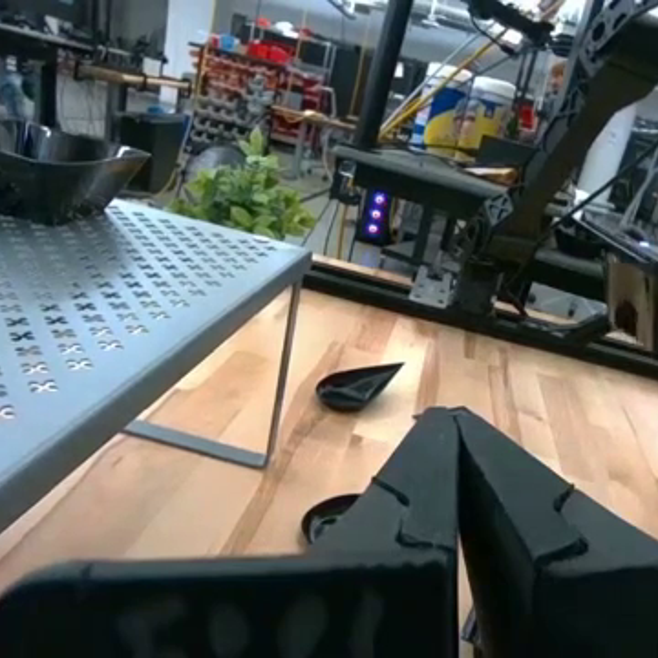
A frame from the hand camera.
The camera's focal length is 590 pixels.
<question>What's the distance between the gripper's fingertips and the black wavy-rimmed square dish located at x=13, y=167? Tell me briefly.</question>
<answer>28.1 cm, roughly.</answer>
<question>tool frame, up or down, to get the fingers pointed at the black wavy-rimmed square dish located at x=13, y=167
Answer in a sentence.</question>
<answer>You'd move up.</answer>
